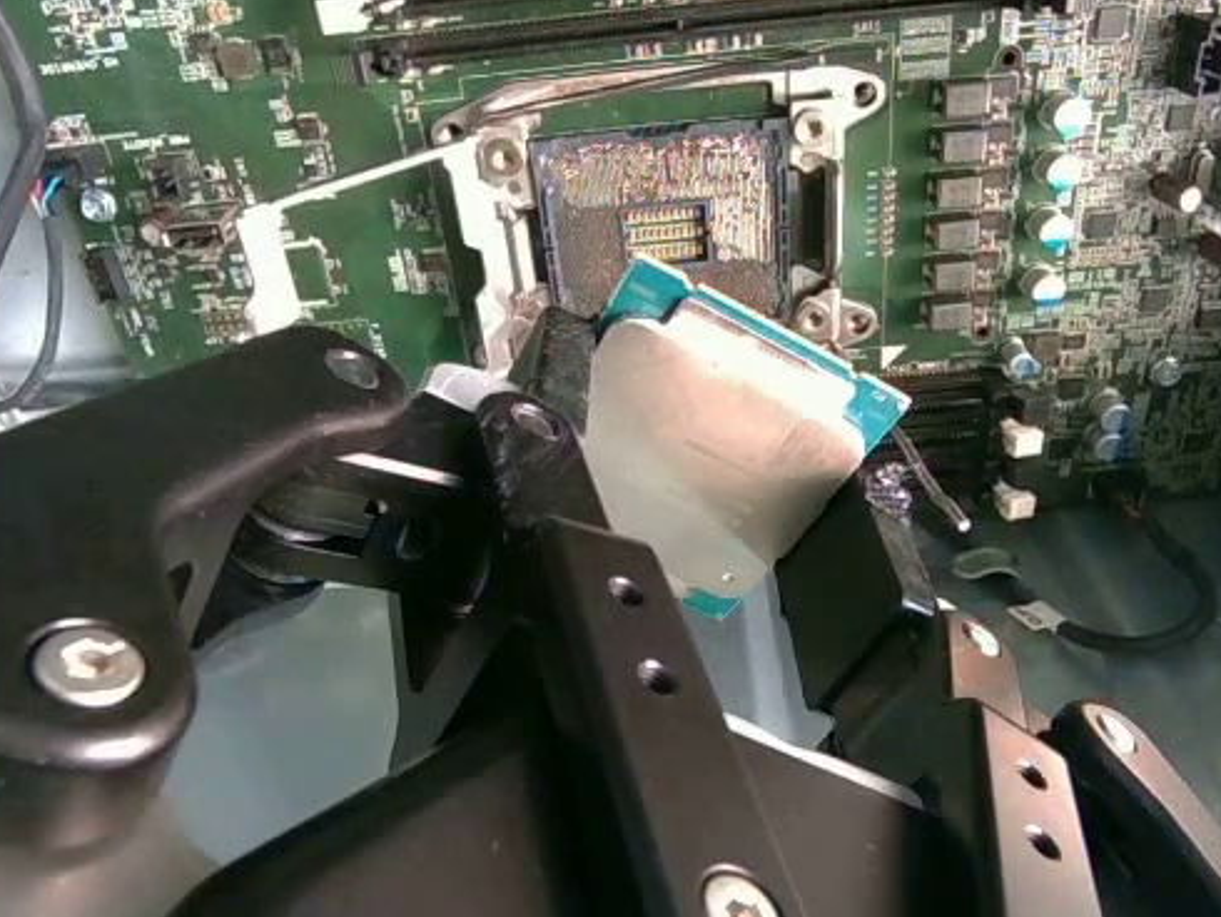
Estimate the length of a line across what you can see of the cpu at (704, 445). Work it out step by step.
Real size ~ 3.8 cm
Opposite edges: (591, 383), (820, 510)
Size in the image = sqrt((820 - 591)**2 + (510 - 383)**2) = 262 px
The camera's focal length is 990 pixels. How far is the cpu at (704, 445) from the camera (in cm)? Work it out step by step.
Distance from the camera = focal length * real size / size in the image = 990 * 3.8 / 262 = 14.4 cm
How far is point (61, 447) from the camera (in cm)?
7.7
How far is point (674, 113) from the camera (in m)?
0.223
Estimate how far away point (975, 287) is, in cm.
24.5
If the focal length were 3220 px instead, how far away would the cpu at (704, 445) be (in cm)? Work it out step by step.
Distance from the camera = focal length * real size / size in the image = 3220 * 3.8 / 262 = 46.7 cm
